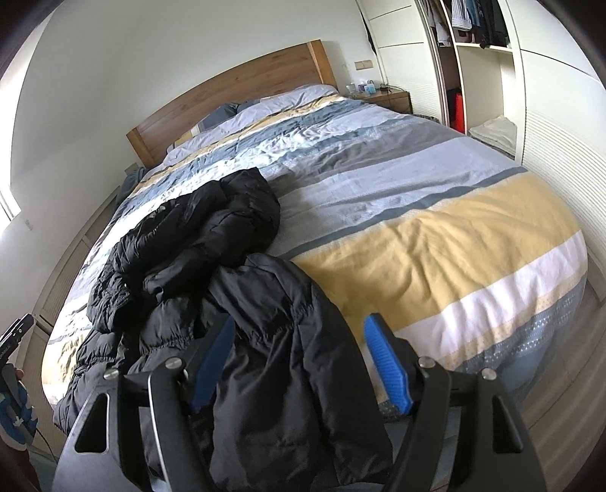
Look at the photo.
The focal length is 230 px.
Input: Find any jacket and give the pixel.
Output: (265,322)
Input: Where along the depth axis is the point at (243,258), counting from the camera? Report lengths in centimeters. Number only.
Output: 35.6
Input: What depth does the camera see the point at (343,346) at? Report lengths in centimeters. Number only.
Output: 19.7
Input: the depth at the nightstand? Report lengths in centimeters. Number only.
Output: 139.8
